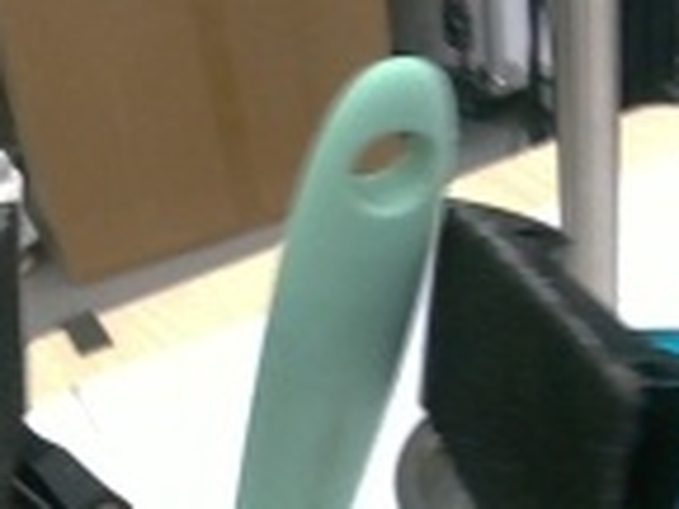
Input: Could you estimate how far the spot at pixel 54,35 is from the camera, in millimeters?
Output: I'd estimate 1616mm.
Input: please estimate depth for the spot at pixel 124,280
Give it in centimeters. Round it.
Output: The depth is 184cm.
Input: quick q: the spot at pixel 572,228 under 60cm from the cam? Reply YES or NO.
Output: YES
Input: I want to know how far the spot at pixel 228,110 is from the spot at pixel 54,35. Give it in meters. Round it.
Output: Estimated: 0.35m.
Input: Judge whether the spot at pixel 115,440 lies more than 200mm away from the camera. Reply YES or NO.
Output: YES
